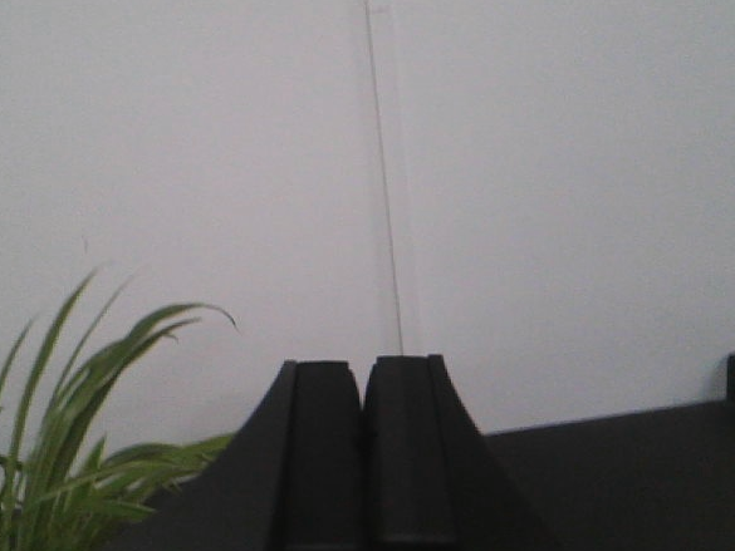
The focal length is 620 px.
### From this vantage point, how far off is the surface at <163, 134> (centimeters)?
Roughly 71.8 cm

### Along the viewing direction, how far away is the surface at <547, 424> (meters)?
Roughly 0.865 m

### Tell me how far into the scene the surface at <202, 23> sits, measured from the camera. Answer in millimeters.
Roughly 702 mm

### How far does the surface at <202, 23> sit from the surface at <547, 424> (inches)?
Roughly 26.7 in

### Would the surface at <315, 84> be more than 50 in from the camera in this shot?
No

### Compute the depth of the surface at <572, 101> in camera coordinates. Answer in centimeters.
Roughly 77.4 cm

